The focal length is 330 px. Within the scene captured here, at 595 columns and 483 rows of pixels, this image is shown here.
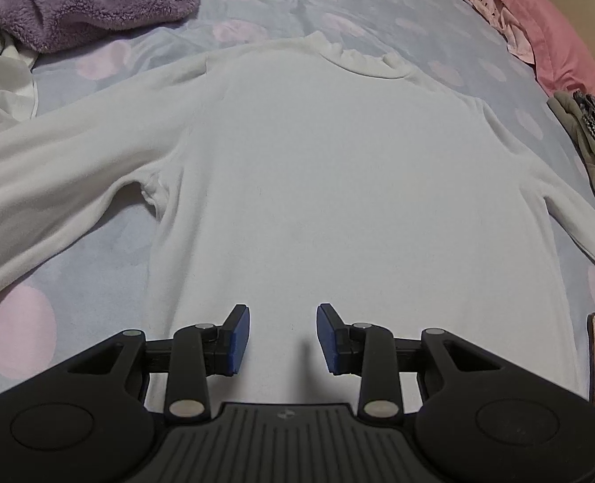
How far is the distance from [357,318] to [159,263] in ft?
0.466

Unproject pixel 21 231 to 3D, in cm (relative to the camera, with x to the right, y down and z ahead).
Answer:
(-19.3, -0.5, 17.4)

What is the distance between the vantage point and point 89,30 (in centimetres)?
27.8

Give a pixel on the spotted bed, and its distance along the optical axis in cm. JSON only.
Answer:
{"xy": [17, 328], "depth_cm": 16.7}

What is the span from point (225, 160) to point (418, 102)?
0.873ft

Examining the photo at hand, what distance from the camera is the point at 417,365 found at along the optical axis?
0.096 meters

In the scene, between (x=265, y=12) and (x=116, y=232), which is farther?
(x=265, y=12)

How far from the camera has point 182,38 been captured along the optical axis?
1.075 ft

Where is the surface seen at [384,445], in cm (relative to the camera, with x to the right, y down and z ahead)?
(1.6, 3.7, 5.1)

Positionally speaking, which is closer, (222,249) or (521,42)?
(222,249)

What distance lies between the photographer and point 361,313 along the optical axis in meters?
0.231

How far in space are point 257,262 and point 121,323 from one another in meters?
0.104

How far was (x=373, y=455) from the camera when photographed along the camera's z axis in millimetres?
49

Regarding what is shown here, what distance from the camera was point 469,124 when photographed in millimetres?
391

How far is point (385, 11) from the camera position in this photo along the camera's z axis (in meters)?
0.524

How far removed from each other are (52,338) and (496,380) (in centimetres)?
24.2

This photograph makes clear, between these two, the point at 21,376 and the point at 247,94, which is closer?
the point at 21,376

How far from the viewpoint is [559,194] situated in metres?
0.389
